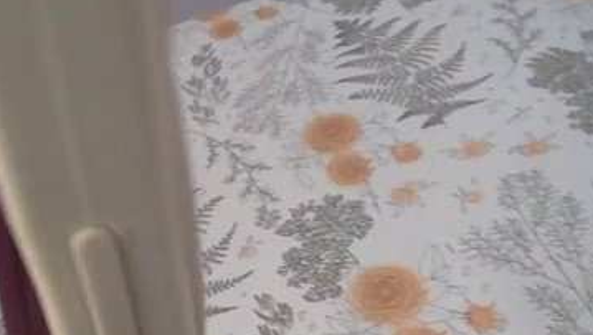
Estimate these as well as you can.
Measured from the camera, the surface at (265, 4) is 65.7 cm away.
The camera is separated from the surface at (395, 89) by 54.3 cm.
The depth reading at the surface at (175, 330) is 5.8 cm.
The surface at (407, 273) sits 42.4 cm from the camera.
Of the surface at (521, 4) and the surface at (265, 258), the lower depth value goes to the surface at (265, 258).
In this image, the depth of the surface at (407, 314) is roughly 40.4 cm.
